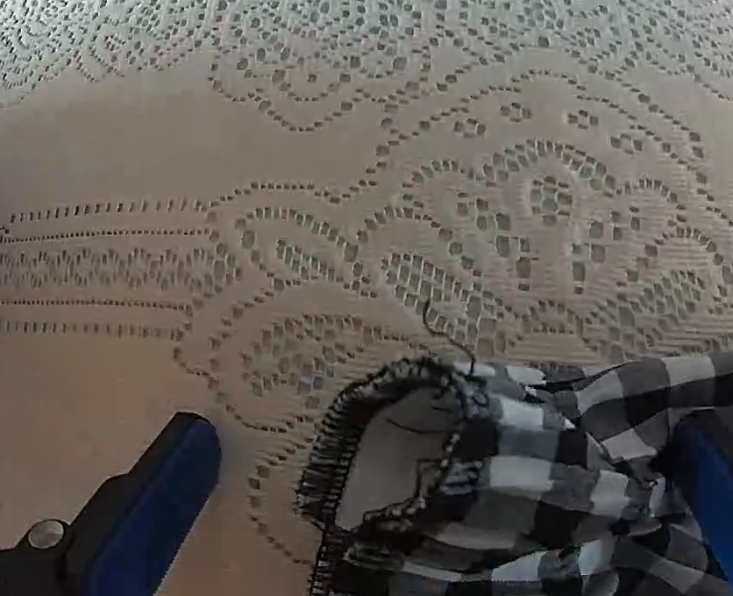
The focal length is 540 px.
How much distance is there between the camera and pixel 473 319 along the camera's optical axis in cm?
10.6

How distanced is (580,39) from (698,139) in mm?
39

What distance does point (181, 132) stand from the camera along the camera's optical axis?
0.410ft

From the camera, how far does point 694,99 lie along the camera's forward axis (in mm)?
109

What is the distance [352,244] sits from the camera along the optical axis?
4.46 inches

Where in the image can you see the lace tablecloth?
(434, 174)

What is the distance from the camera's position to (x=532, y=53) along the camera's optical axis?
0.12 m

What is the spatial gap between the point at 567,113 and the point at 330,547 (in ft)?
0.35

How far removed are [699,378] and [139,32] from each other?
0.17 metres

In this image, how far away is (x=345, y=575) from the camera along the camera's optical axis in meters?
0.10

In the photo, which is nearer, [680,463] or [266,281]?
[680,463]

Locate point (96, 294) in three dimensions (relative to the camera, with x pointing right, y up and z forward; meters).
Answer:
(-0.065, 0.000, 0.119)

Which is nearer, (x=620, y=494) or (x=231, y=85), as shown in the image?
(x=620, y=494)

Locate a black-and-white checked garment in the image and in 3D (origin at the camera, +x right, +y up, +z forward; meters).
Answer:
(609, 569), at (0.047, -0.056, 0.092)

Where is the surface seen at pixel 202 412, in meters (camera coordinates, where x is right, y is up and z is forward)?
(-0.035, -0.024, 0.109)

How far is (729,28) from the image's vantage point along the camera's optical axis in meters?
0.11

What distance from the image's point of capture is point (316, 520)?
0.10 m

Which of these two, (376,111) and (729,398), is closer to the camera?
(729,398)

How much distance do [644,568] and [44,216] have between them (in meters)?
0.17
